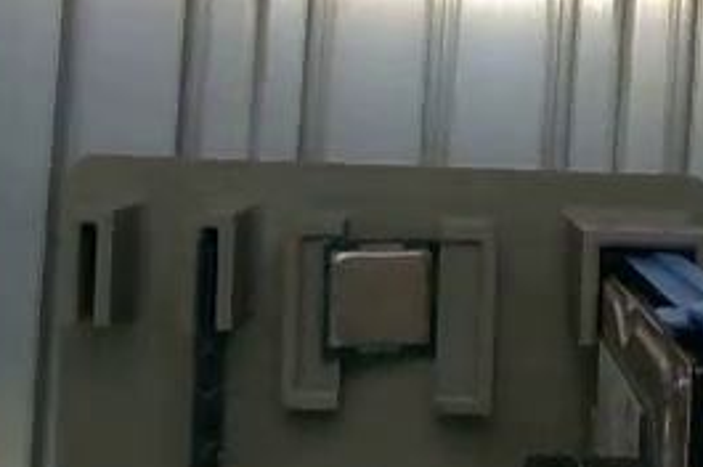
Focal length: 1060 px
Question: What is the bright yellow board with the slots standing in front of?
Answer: The board is grayish, not bright yellow; it's in front of a ridged surface.

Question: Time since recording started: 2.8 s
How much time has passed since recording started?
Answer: 2.8 seconds have passed since recording started.

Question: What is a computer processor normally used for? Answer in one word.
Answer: Computing

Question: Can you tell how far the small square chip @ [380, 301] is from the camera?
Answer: 32.5 cm.

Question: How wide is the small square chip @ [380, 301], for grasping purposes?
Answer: 3.1 cm.

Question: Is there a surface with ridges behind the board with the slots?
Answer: Yes, a ridged surface is visible behind the board.

